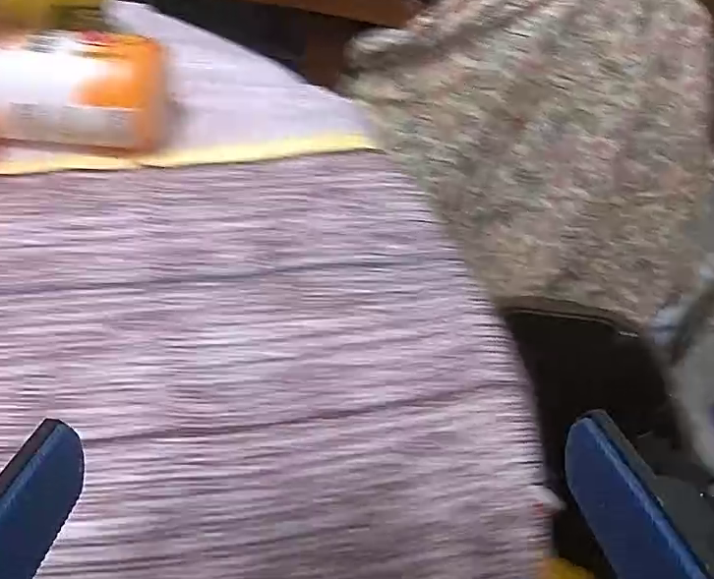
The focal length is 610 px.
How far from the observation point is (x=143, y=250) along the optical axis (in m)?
0.258

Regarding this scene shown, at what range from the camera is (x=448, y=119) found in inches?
26.49

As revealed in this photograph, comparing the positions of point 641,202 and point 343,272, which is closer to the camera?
point 343,272

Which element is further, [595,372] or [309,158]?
[595,372]

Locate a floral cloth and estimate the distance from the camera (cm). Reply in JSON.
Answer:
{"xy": [550, 121], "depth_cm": 68.0}

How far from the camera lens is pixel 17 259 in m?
0.236

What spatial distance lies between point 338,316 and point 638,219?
65.8cm

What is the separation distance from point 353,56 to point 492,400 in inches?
20.59

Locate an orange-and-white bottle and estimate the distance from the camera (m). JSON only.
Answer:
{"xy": [73, 86], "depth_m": 0.259}

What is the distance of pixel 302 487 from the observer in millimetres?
199

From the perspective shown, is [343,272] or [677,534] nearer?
[677,534]

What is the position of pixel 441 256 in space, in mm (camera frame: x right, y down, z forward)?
(42, -17, 302)

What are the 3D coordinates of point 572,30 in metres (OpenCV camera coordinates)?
(0.245, -0.284, 0.600)

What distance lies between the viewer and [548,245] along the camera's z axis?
2.543ft

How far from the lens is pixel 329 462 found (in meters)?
0.208

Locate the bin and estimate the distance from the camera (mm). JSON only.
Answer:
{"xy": [589, 357], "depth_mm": 558}

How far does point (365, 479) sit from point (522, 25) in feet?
1.822

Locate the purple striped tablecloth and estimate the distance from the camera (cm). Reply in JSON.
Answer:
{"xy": [29, 357], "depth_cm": 20.5}

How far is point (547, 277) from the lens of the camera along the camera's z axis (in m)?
0.797

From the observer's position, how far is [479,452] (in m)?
0.224

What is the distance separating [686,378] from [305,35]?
2.191ft
